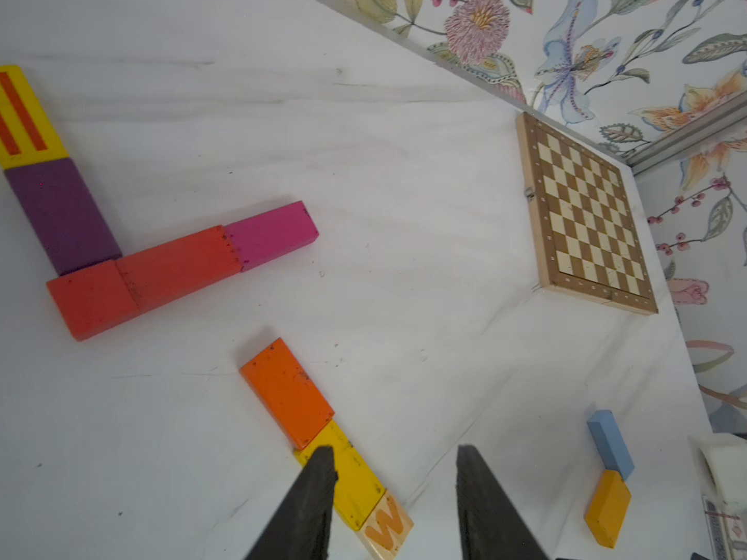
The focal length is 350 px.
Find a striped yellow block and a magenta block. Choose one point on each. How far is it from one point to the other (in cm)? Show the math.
Striped yellow block: pixel (6, 113), depth ≈ 18.7 cm
Magenta block: pixel (272, 233), depth ≈ 24.3 cm
Difference in the image plane ≈ 13.6 cm
Depth difference = 24.3 − 18.7 = 5.6 cm
Total distance = √(difference in the image plane² + depth difference²) = √(13.6² + 5.6²) = 14.7 cm
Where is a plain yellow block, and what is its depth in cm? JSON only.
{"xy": [350, 478], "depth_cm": 22.1}
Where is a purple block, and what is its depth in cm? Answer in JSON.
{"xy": [62, 215], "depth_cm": 18.6}
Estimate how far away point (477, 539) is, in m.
0.07
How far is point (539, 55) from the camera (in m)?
0.51
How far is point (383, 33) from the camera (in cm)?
40.7
